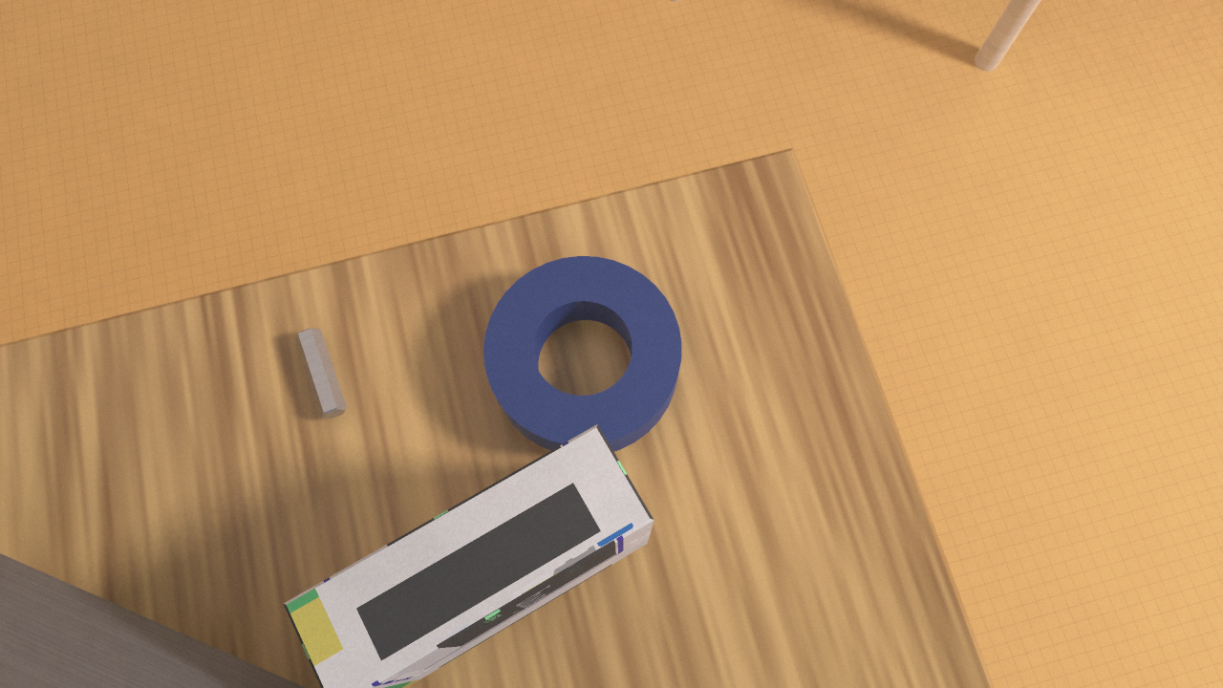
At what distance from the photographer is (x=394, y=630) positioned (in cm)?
22.3

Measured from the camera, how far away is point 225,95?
107.4 cm

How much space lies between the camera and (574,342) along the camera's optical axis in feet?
1.031

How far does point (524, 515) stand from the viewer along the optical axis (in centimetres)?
23.1

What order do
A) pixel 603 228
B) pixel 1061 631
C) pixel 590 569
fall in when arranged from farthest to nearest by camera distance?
1. pixel 1061 631
2. pixel 603 228
3. pixel 590 569

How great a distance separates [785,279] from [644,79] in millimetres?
808

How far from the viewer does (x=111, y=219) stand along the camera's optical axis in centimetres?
102.6

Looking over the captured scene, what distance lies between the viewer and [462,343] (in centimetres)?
31.5

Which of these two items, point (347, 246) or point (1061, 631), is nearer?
point (1061, 631)

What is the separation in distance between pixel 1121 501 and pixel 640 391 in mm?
821

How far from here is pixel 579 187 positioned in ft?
3.387

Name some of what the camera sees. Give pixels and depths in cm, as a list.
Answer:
- box (472,569): 22.7 cm

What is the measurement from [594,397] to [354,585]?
96 millimetres

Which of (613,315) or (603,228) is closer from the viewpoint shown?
(613,315)

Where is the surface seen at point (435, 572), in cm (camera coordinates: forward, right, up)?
(22.7, -4.4, -5.7)

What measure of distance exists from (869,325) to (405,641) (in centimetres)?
83.0

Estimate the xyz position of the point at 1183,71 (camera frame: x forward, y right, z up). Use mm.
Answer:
(1070, 672, 321)

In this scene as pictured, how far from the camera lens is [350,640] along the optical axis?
0.222 meters
